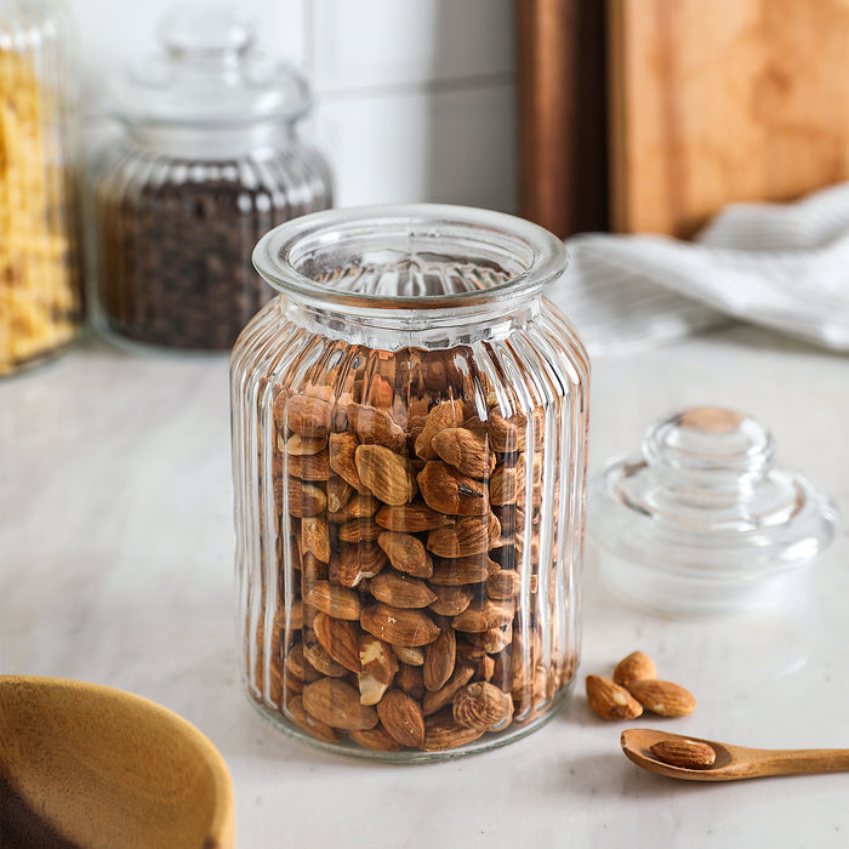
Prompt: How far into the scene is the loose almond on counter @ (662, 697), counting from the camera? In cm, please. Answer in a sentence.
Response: The z-distance from the camera to the loose almond on counter @ (662, 697) is 60.9 centimeters.

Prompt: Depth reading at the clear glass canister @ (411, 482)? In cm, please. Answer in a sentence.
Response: The z-distance from the camera to the clear glass canister @ (411, 482) is 55.5 centimeters.

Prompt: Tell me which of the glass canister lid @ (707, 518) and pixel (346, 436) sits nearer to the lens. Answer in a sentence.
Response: Of the glass canister lid @ (707, 518) and pixel (346, 436), the one in front from the camera's view is pixel (346, 436).

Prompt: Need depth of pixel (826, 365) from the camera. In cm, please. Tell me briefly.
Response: From the lens, pixel (826, 365) is about 90.9 centimeters away.

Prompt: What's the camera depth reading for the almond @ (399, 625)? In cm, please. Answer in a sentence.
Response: Along the camera's viewing axis, the almond @ (399, 625) is 56.5 centimeters out.

